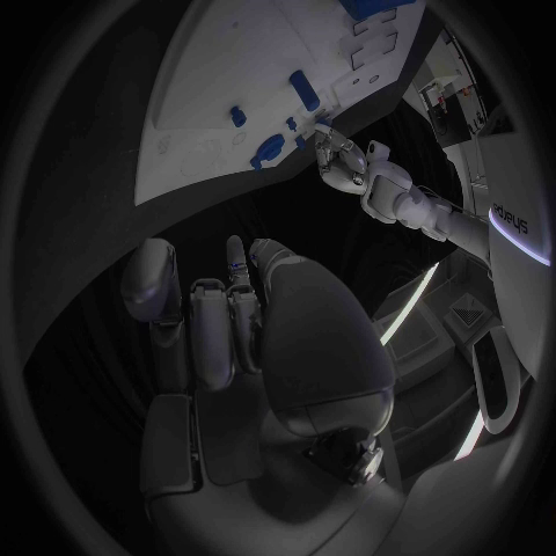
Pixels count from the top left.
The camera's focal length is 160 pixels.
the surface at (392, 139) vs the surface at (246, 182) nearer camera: The surface at (246, 182)
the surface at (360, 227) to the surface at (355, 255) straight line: 145 mm
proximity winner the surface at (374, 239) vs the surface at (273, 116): The surface at (273, 116)
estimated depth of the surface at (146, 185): 139 mm
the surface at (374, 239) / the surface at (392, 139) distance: 662 mm
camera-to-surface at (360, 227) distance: 857 mm
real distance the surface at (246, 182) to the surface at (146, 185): 318 mm
